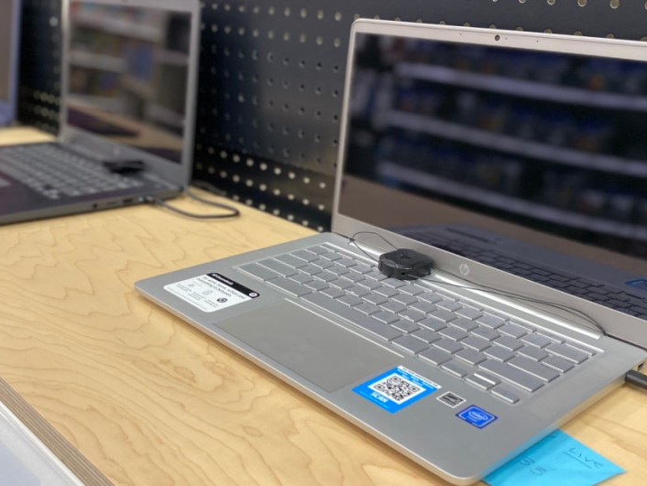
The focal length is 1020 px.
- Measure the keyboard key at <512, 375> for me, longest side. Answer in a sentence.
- It comes to about 4.2 centimetres.
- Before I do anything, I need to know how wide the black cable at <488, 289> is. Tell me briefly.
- Something like 0.3 centimetres.
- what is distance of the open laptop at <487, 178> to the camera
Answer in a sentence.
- It's about 78.4 centimetres away.
